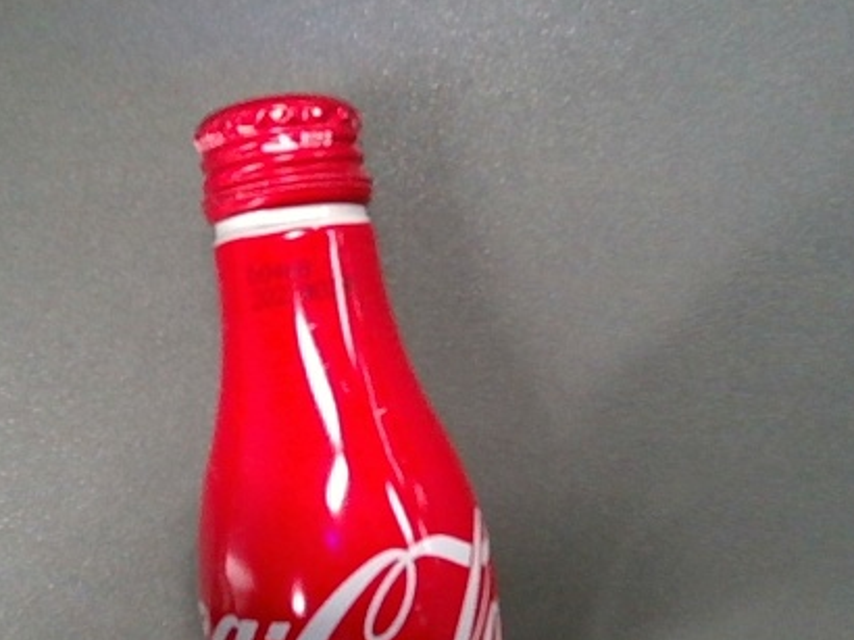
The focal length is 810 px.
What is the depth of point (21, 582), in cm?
17.3
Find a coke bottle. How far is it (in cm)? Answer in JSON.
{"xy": [350, 611], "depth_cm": 12.3}
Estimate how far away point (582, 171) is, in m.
0.158
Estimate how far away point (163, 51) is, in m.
0.160
